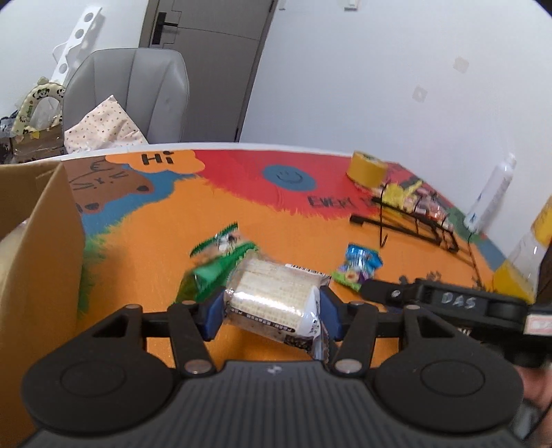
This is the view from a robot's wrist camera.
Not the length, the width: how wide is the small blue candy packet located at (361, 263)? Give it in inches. 1.4 in
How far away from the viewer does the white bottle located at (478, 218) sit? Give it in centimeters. 51.0 cm
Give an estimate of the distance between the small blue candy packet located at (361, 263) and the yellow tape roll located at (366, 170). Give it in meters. 0.284 m
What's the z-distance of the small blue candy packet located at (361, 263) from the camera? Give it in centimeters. 26.4 cm
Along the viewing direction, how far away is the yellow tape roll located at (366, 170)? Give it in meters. 0.482 m
